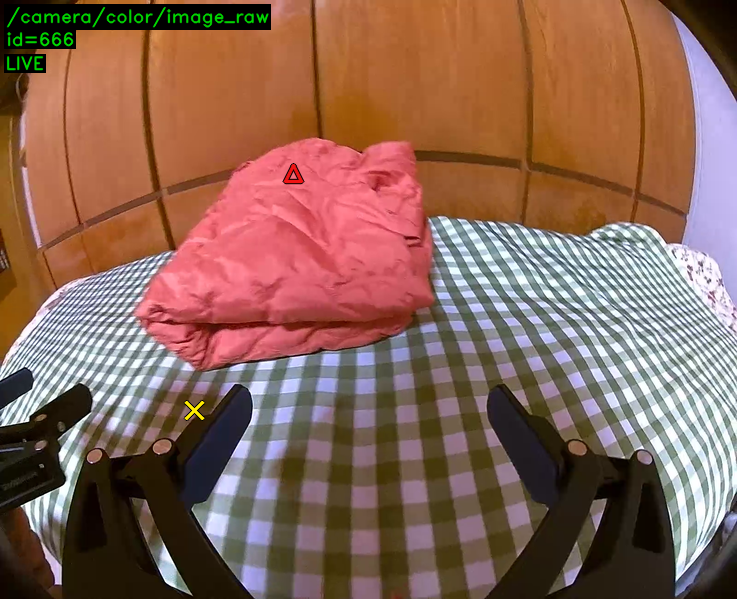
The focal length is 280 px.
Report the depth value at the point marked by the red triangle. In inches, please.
Approximately 12.1 in

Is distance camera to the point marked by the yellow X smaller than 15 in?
Yep

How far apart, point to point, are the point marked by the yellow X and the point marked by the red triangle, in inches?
Approximately 11.0 in

